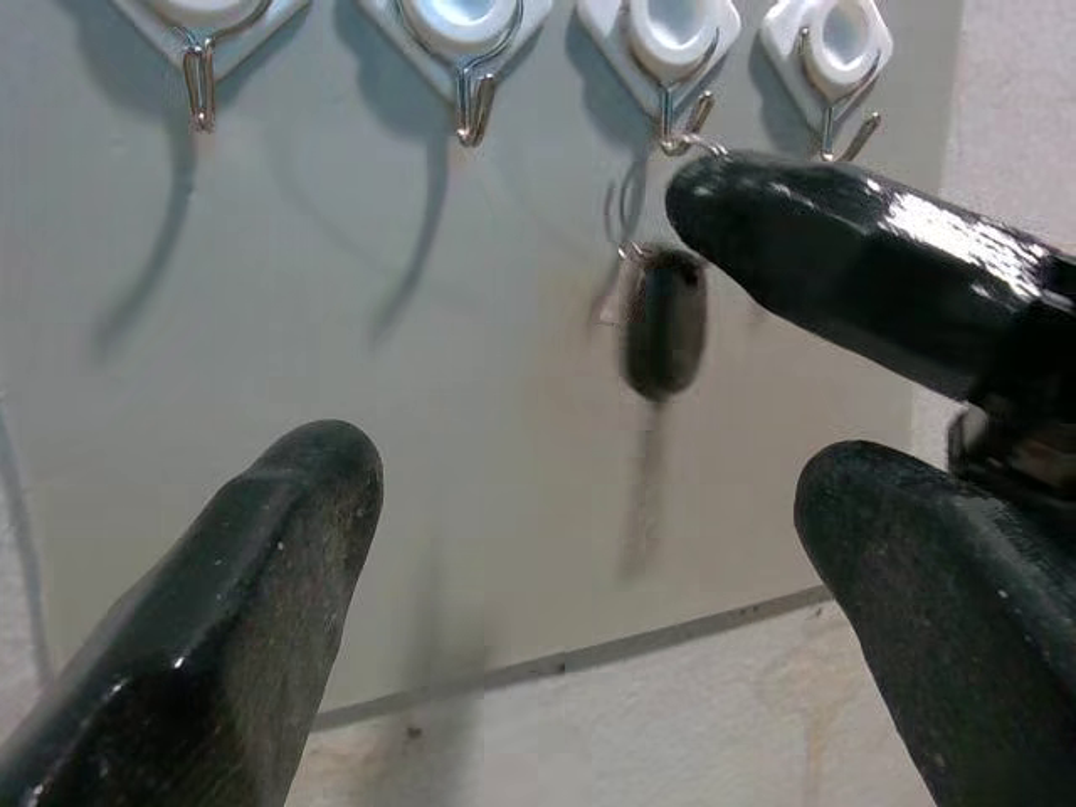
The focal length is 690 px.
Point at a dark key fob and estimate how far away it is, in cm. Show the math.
Pixel: (666, 306)
Endpoints: (660, 401), (672, 248)
Size in pixels = √((672 − 660)² + (401 − 248)²) = 153 px
Actual size ≈ 3.7 cm
Distance from the camera = focal length × actual size / size in pixels = 690 × 3.7 / 153 = 16.7 cm
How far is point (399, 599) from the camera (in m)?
0.206
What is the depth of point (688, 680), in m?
0.263
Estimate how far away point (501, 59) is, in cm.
18.3
